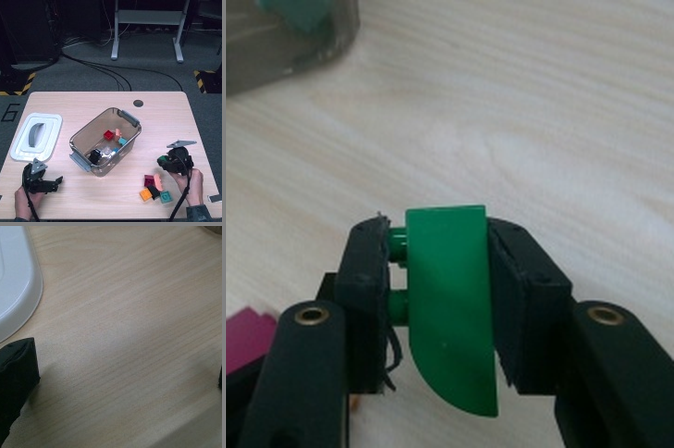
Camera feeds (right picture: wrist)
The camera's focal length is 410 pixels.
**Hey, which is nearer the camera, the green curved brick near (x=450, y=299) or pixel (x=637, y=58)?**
green curved brick near (x=450, y=299)

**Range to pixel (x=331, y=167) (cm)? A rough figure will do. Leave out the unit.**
18

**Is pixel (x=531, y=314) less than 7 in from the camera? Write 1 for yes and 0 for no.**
1

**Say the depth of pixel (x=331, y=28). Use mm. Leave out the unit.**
202

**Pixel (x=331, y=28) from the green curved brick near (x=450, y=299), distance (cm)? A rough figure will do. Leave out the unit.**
17

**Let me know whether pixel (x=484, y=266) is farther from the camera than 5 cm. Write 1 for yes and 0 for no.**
1

